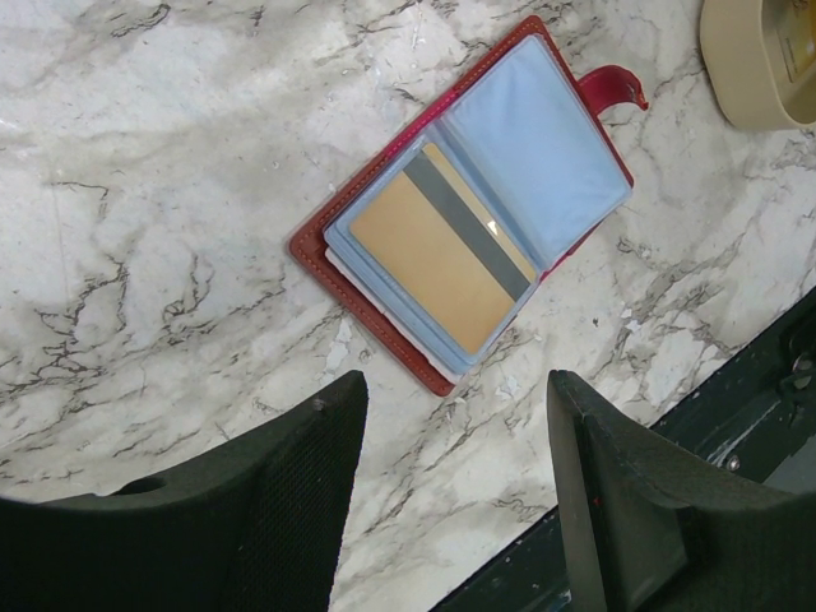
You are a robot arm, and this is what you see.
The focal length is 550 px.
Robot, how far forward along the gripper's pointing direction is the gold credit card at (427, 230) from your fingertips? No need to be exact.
4in
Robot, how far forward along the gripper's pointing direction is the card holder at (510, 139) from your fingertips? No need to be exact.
6in
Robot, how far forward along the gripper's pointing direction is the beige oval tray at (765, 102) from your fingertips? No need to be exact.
8in
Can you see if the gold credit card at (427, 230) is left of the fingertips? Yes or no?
yes
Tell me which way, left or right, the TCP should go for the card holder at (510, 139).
right
